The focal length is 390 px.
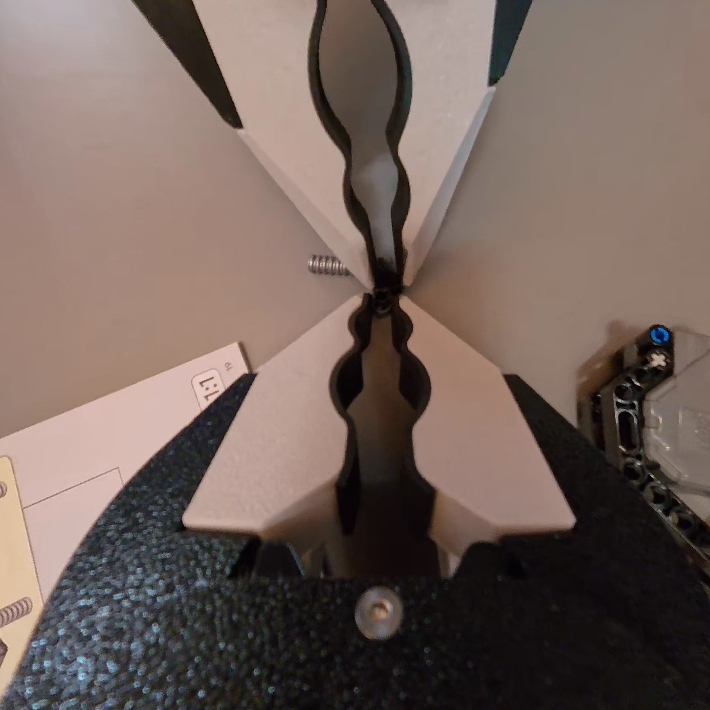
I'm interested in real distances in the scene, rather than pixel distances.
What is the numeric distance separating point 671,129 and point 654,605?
0.655 feet

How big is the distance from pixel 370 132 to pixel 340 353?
117 mm

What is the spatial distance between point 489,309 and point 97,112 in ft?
0.618

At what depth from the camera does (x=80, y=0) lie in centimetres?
19.0

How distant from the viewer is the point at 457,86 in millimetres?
88

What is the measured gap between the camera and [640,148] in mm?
160

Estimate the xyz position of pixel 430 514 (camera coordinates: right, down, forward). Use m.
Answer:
(0.014, 0.029, 0.071)

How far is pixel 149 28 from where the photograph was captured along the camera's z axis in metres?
0.185

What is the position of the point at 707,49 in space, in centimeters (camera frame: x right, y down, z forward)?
(16.7, -14.5, 16.8)

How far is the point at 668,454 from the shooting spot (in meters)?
0.106

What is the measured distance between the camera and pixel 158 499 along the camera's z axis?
0.071 meters

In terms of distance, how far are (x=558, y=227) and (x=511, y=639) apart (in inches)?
6.04

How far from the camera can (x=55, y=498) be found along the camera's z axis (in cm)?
14.4

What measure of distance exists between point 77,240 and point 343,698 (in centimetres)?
18.2

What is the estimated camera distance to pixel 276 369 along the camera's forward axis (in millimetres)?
99

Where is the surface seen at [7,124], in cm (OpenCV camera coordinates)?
(-14.7, -10.0, 17.7)

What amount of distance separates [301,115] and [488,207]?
0.096m

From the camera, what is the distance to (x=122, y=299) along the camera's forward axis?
15.8 centimetres
